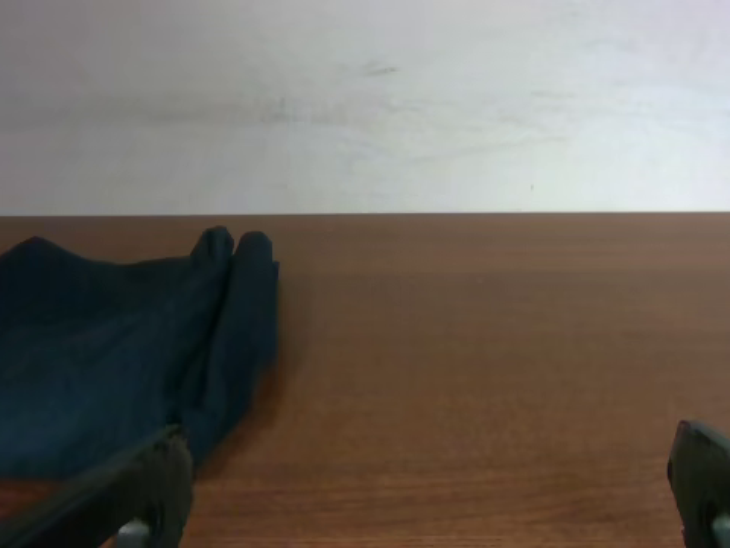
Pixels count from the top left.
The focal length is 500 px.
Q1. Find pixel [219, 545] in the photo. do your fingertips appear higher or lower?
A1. The fingertips are higher in the photo.

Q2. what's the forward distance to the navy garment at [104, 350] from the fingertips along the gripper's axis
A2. 0.181 meters along the approach axis.

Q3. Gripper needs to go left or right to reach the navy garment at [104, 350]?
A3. Left!

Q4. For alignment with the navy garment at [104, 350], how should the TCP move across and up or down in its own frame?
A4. Move the gripper 0.205 meters left and 0.104 meters down.

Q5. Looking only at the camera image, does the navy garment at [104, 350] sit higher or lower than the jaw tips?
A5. The navy garment at [104, 350] is higher in the camera image.

